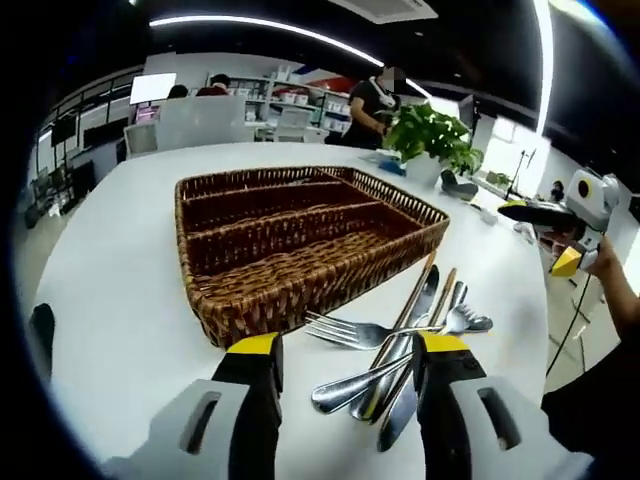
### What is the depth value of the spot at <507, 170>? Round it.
The depth is 145 in.

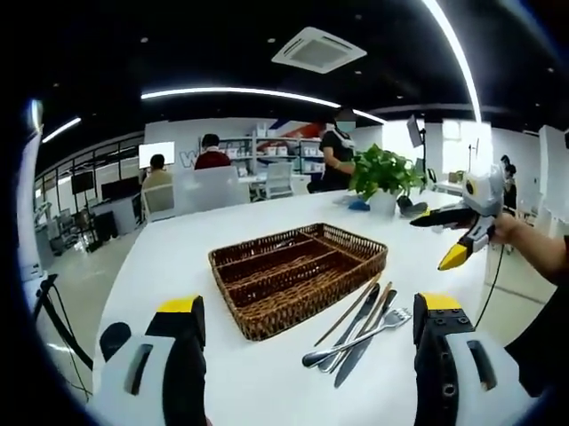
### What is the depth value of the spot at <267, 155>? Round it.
The depth is 177 in.

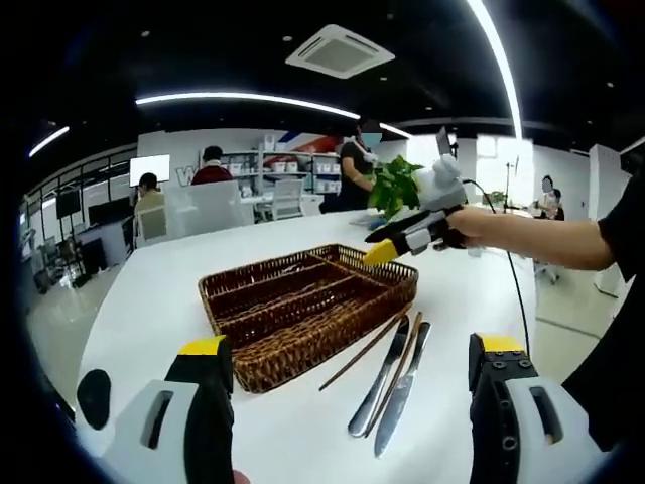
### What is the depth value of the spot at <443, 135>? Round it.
The depth is 67 in.

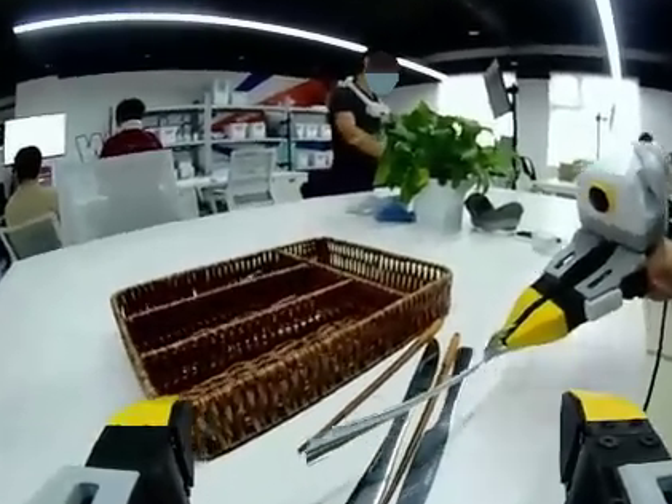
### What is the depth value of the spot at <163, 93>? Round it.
The depth is 151 in.

